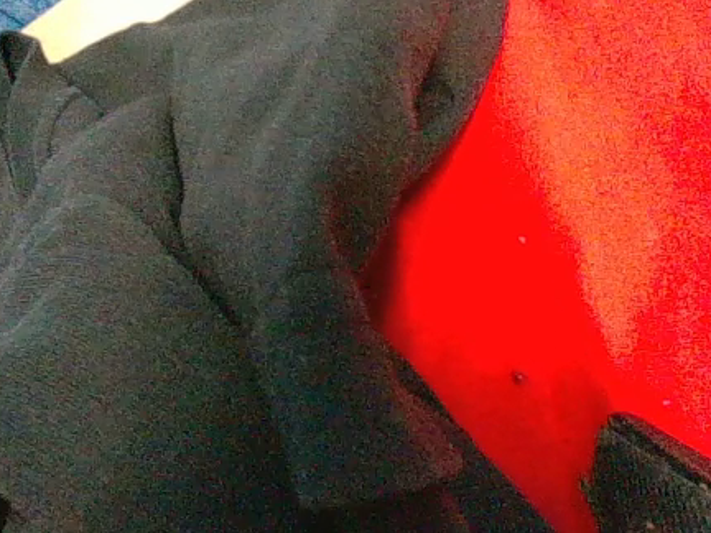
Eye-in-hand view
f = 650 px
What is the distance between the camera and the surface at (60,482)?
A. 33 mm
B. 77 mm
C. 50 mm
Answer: B
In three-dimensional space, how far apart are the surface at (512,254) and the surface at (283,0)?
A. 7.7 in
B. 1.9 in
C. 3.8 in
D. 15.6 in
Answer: C
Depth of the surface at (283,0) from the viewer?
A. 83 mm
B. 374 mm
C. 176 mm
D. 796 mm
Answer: C
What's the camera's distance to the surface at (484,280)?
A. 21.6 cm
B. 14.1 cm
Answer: B
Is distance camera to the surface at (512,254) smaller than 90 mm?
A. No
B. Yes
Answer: A
